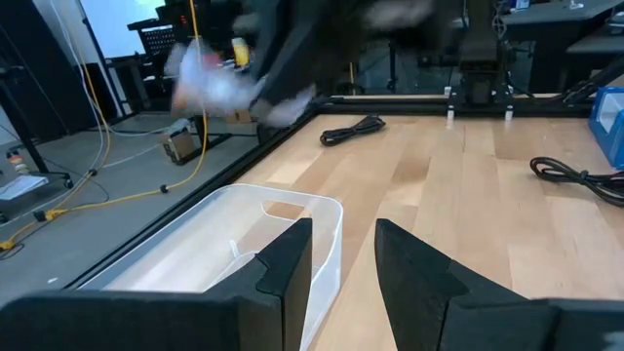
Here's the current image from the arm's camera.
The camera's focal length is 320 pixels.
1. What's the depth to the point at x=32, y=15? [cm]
~347 cm.
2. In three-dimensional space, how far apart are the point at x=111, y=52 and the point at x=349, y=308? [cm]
~446 cm.
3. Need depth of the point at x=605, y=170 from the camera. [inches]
~16 in.
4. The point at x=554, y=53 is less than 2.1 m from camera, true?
Yes.
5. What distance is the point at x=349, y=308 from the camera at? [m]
~0.27 m.
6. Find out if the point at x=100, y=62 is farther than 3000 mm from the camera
Yes.
